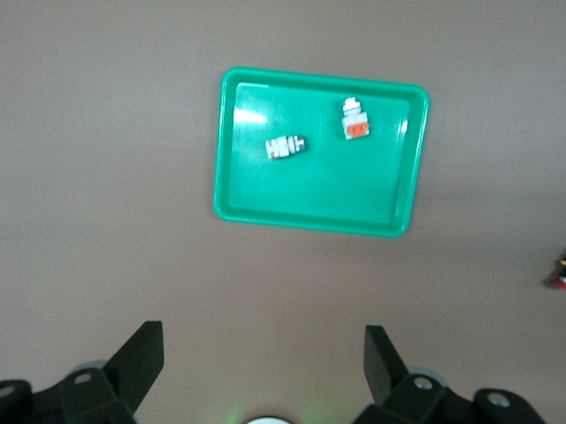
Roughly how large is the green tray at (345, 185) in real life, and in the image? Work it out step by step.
Physical size ≈ 33.5 cm
Edges: (218, 142), (418, 163)
Size in the image = sqrt((418 - 218)^2 + (163 - 142)^2) = 201 px
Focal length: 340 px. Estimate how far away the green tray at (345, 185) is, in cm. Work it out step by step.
Depth = focal length * physical size / size in the image = 340 * 33.5 / 201 = 56.7 cm
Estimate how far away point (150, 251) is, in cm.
63.1
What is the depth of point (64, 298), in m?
0.65
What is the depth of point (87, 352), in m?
0.68
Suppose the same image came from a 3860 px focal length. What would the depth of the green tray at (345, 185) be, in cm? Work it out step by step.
Depth = focal length * physical size / size in the image = 3860 * 33.5 / 201 = 643.3 cm
